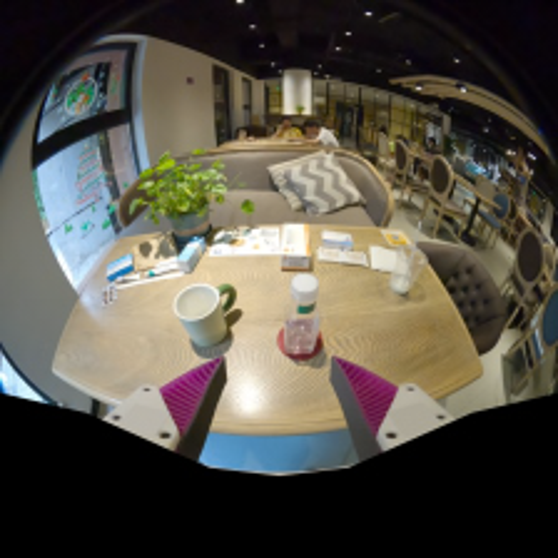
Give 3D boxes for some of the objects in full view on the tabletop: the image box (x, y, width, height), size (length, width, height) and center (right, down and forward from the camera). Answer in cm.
1. white mug: [174, 284, 63, 62]; [11.4, 9.0, 9.7]; [-13.6, 7.7, 39.3] cm

